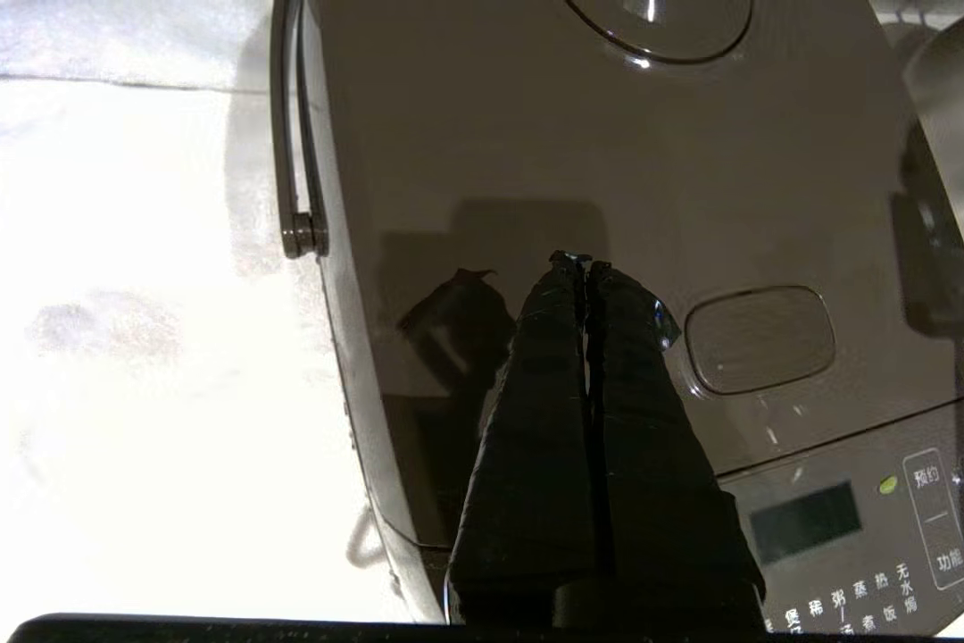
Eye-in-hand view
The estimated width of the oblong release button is 0.031 metres.
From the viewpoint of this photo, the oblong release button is 0.184 metres away.
